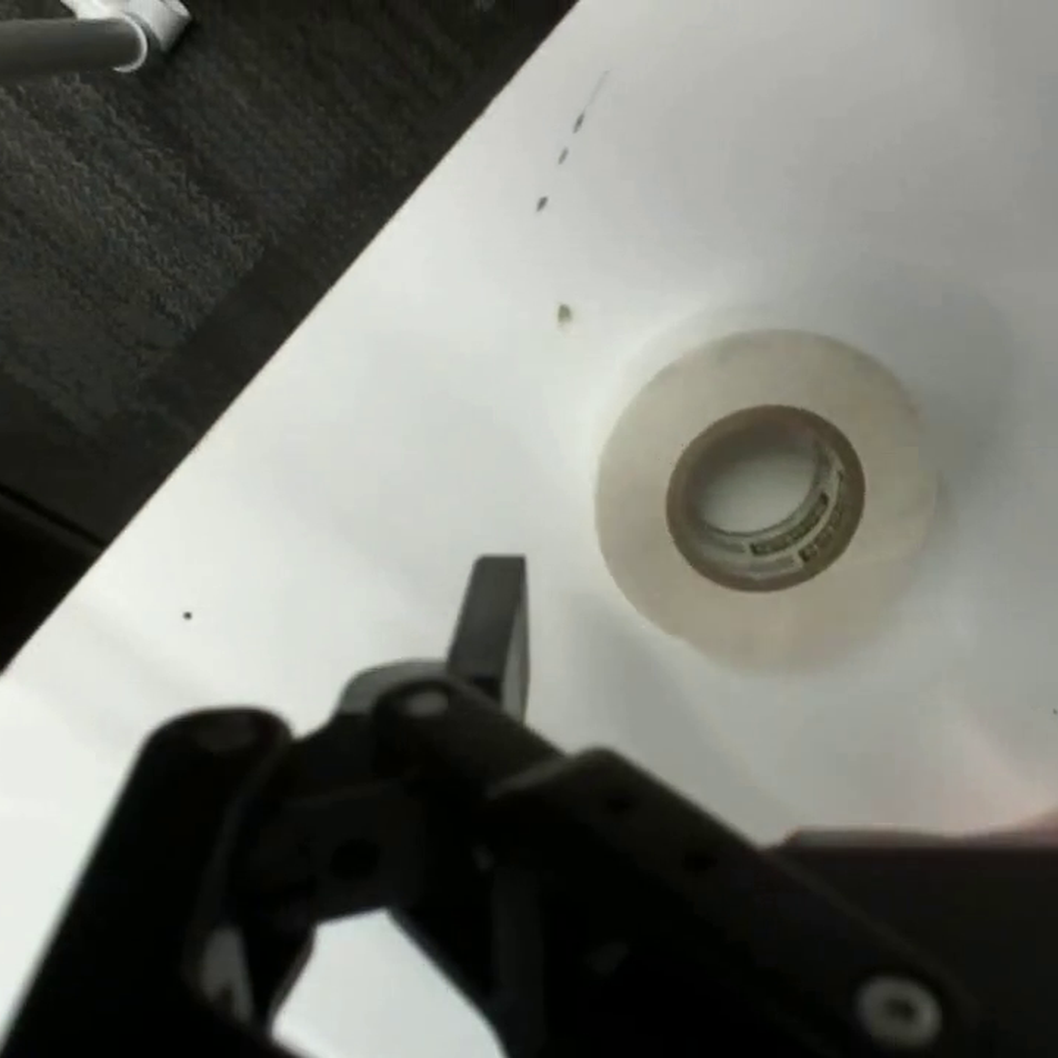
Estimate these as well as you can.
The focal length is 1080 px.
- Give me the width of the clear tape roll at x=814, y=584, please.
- 2.4 inches
